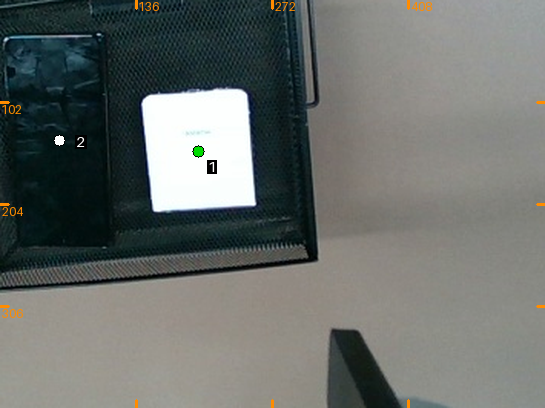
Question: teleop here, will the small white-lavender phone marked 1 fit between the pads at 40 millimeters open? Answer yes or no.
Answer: No

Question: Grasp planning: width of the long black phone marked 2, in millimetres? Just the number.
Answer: 72

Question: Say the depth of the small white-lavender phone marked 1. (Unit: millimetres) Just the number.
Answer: 413

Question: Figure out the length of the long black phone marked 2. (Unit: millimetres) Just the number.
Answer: 155

